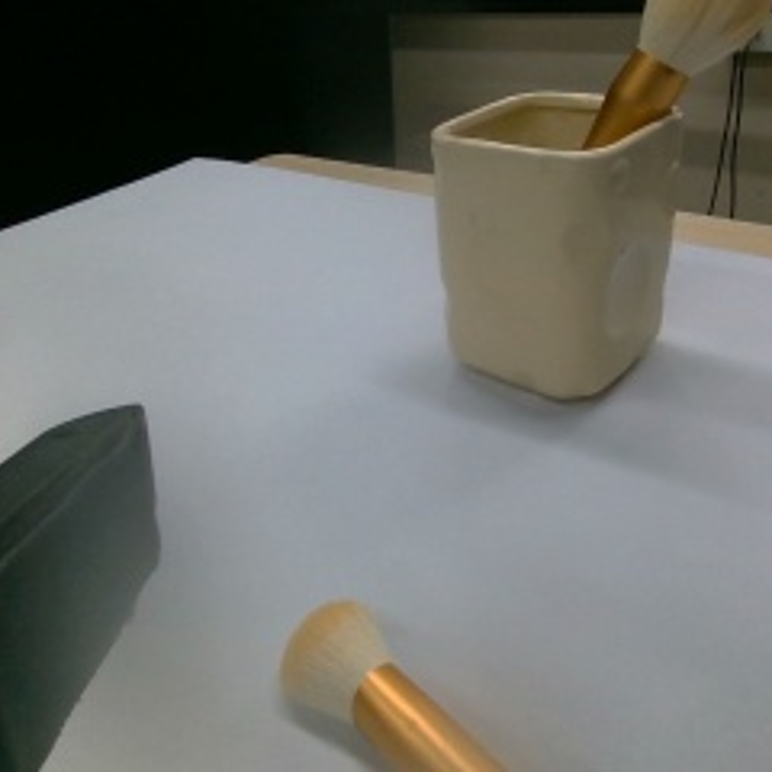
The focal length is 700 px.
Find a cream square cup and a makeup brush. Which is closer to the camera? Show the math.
Cream square cup: pixel (554, 210), depth ≈ 24.9 cm
Makeup brush: pixel (342, 680), depth ≈ 18.1 cm
Depths: 18.1 < 24.9
Closer: makeup brush
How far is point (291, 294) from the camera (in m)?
0.416
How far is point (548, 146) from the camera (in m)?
0.321
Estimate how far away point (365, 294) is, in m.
0.407
